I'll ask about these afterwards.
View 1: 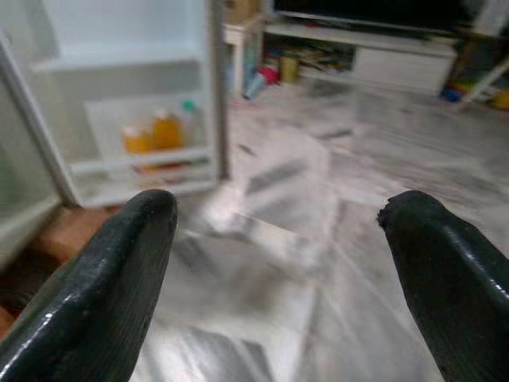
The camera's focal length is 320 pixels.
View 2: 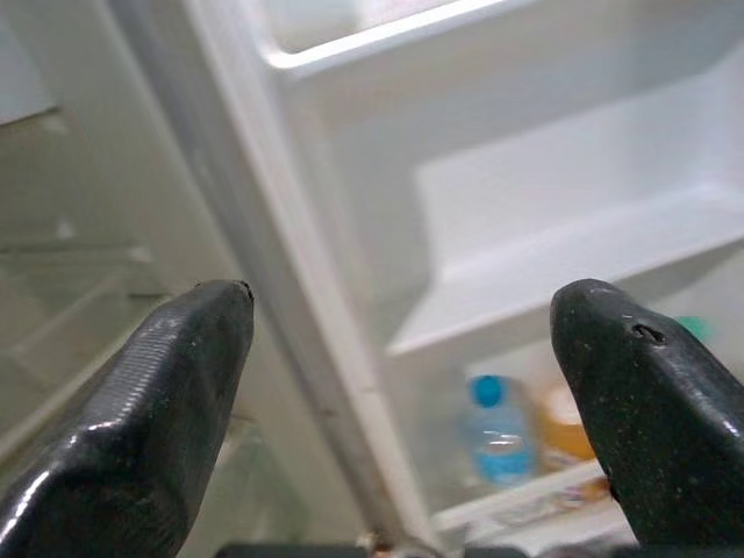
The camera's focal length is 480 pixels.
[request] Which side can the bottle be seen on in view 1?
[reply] left
